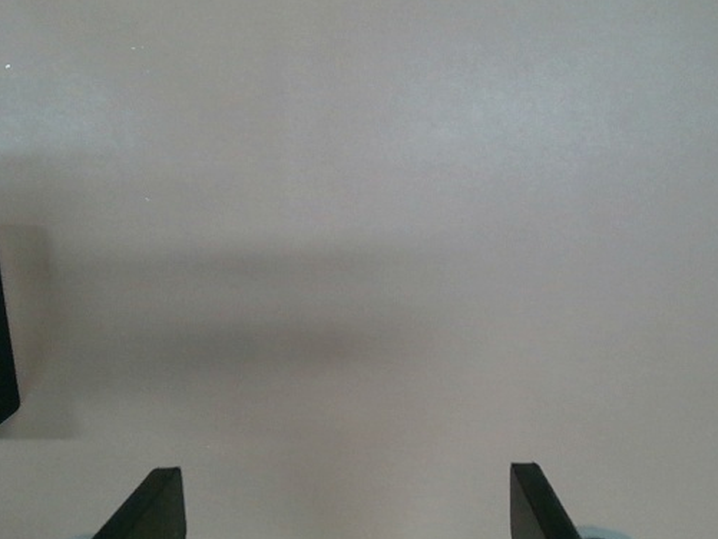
distance point (453, 340) to point (27, 533) (m): 0.586
range point (142, 148) to point (294, 415) (m): 0.337
deeper of point (27, 533) and point (453, 340): point (27, 533)
point (294, 415) camera range (m): 0.638
range to point (142, 148) (m): 0.600
measured distance point (201, 300) to point (317, 59) (m): 0.287
